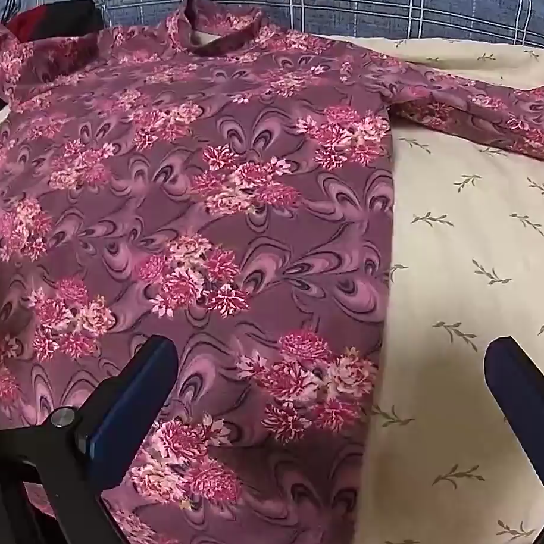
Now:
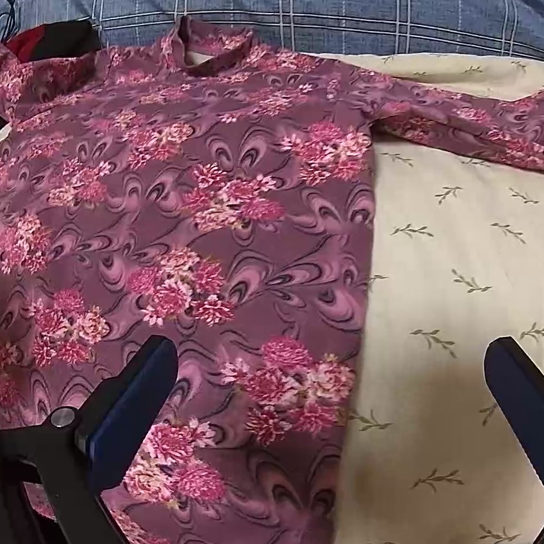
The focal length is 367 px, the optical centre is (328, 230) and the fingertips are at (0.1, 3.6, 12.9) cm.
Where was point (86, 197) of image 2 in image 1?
[89, 180]
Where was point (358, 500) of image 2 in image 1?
[378, 498]
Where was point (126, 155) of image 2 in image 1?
[131, 136]
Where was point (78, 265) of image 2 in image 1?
[81, 252]
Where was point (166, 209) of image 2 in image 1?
[174, 192]
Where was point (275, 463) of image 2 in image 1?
[295, 462]
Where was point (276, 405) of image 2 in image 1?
[295, 401]
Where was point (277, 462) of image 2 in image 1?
[296, 461]
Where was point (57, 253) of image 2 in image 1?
[58, 239]
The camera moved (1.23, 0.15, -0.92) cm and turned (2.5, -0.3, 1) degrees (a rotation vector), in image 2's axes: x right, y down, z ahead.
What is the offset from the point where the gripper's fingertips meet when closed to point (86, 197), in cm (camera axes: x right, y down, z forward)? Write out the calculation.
Same point in image 1: (89, 180)
Lens distortion: too large to triangulate
Depth by eye ~ 24.2 cm
Right of the camera ~ -19.1 cm
Down from the camera ~ -2.6 cm
Offset = (right, down, depth) - fingertips = (-19.1, -2.6, 24.2) - (0.1, 3.6, 12.9) = (-19.2, -6.2, 11.3) cm
Between the fingers? no
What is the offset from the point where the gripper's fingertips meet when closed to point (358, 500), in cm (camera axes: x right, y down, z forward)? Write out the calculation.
Same point in image 1: (378, 498)
Lens distortion: too large to triangulate
Depth by eye ~ 14.1 cm
Right of the camera ~ 1.4 cm
Down from the camera ~ 13.0 cm
Offset = (right, down, depth) - fingertips = (1.4, 13.0, 14.1) - (0.1, 3.6, 12.9) = (1.3, 9.4, 1.2) cm
Between the fingers? no
